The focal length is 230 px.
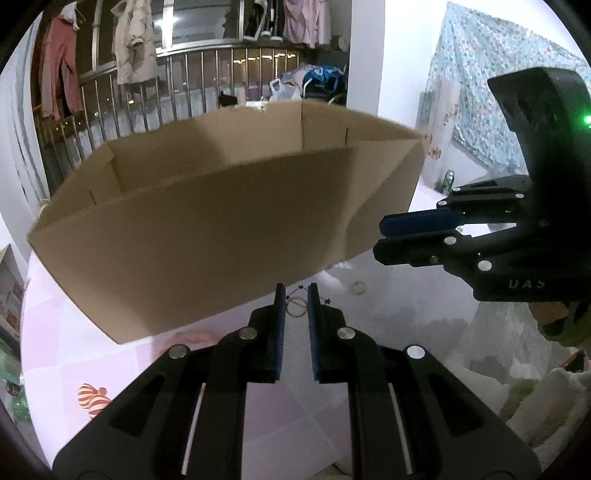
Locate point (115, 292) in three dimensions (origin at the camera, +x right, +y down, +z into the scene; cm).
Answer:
(-10.6, 3.3, 9.9)

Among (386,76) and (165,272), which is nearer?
(165,272)

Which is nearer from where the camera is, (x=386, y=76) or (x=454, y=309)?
(x=454, y=309)

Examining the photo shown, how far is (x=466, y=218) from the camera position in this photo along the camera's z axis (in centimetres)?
12.2

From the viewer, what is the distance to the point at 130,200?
0.256 feet

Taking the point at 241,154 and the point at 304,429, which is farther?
the point at 241,154

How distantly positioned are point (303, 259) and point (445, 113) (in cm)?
152.7

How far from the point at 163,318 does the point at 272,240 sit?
96 millimetres

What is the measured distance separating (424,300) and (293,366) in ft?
0.402

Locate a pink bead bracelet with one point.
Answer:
(192,338)

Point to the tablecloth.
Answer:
[111,369]

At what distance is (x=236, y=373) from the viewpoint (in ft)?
0.179

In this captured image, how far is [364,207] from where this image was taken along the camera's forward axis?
0.165m

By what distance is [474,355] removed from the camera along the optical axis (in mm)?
121

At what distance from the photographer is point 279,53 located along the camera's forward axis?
70.60 inches

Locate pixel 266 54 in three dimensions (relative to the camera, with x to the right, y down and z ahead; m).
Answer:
(-0.300, -1.828, 1.745)

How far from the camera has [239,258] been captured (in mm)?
134

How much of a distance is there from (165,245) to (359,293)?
146 millimetres

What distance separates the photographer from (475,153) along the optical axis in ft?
3.666

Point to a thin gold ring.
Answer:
(296,311)
